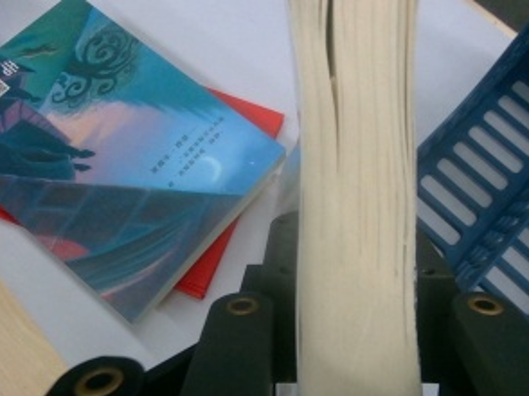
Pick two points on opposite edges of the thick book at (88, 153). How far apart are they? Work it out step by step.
True span ≈ 16.5 cm
Endpoints: (24, 225), (170, 64)
Span in the image = √((170 − 24)² + (225 − 64)²) = 217 px
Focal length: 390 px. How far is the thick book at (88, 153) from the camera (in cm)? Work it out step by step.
Depth = focal length × true span / span in the image = 390 × 16.5 / 217 = 29.7 cm
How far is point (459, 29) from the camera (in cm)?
39.6
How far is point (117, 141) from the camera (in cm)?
29.8
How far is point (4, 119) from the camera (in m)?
0.30
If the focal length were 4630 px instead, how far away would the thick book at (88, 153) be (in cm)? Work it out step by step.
Depth = focal length × true span / span in the image = 4630 × 16.5 / 217 = 352.1 cm
